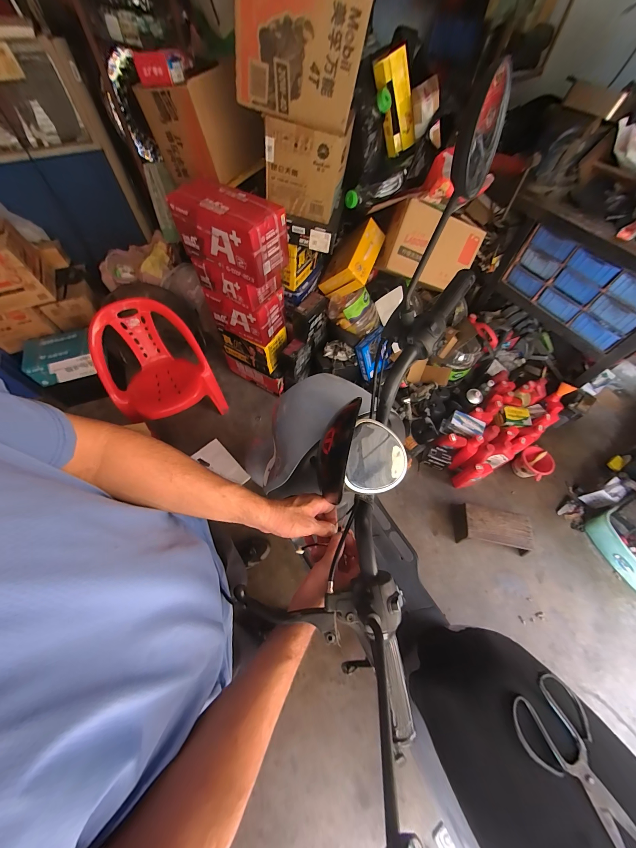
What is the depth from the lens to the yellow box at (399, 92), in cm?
115.9
